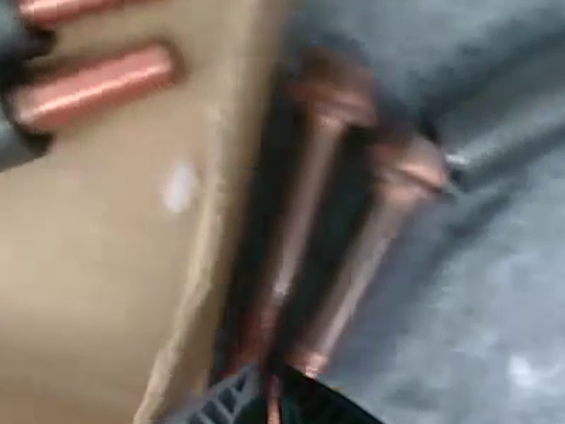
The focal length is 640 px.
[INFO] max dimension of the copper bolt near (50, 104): 3.4cm
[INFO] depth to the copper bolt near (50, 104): 12.6cm
